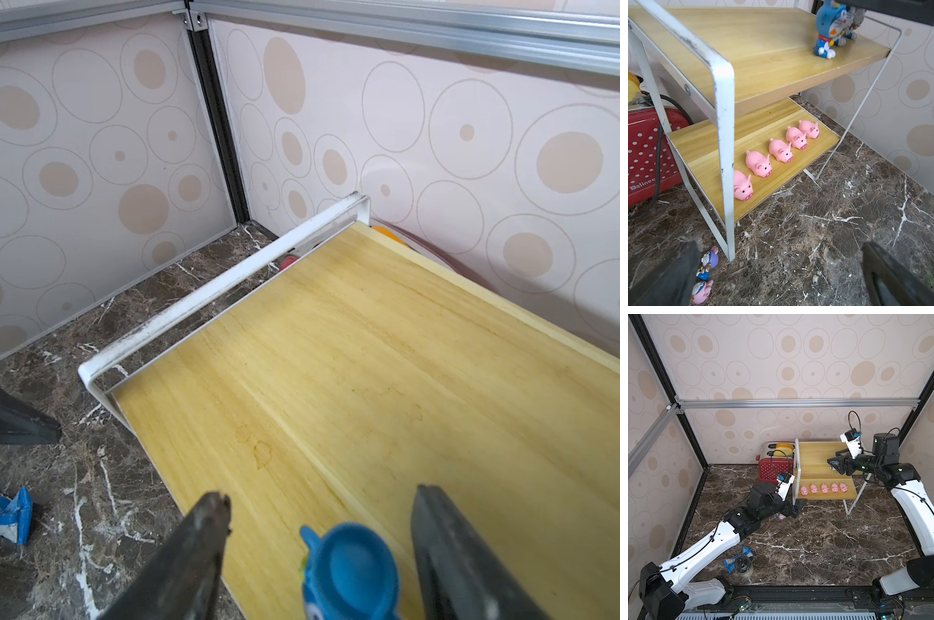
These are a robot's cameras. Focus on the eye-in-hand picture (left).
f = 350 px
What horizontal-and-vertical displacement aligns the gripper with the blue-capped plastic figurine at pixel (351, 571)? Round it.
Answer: Right by 1 cm, down by 1 cm.
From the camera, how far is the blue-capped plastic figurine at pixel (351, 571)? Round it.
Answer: 9 cm.
